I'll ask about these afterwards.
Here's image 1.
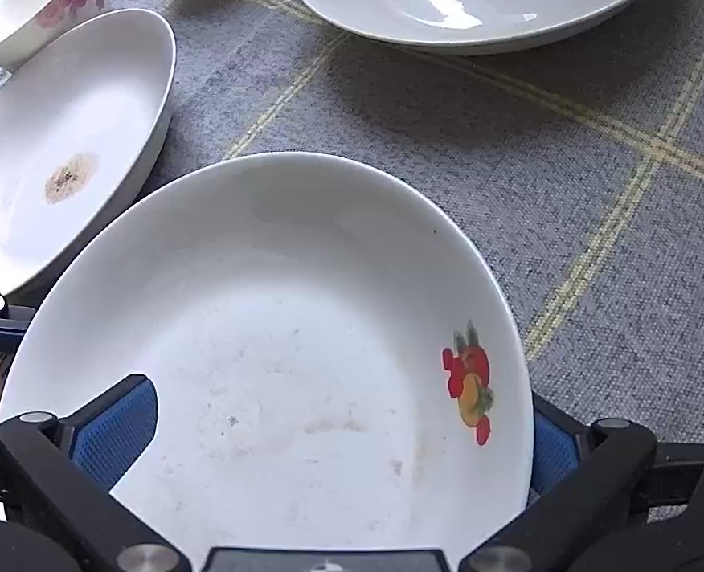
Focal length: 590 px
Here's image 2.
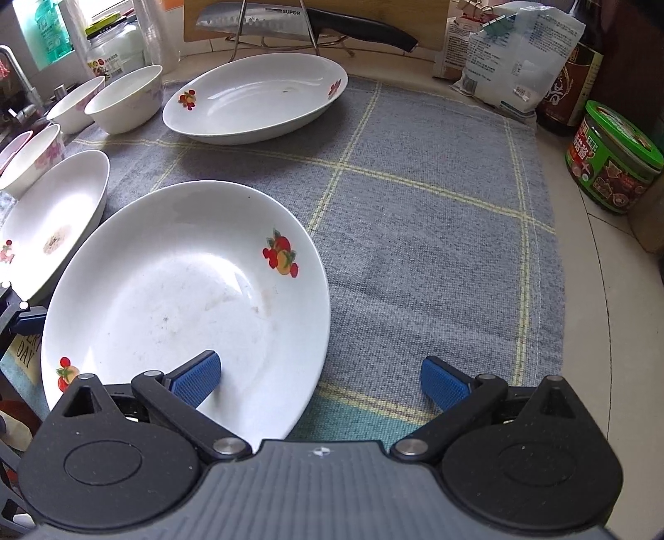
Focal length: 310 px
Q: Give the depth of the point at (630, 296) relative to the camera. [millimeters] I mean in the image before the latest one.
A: 161 mm
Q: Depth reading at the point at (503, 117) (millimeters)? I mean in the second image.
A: 261 mm
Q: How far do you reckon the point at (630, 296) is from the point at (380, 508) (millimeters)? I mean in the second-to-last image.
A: 92 mm
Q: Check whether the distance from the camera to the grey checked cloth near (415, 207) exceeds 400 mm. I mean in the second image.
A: nope
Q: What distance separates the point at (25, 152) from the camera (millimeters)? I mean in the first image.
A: 310 mm
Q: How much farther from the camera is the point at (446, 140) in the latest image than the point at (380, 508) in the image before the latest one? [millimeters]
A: 95 mm
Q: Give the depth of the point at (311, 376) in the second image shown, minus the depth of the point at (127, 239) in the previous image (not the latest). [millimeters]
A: -60 mm
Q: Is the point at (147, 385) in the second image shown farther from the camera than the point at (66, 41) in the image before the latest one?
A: nope
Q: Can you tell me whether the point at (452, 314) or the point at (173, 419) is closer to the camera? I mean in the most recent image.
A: the point at (173, 419)
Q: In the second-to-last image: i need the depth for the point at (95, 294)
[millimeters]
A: 182 mm
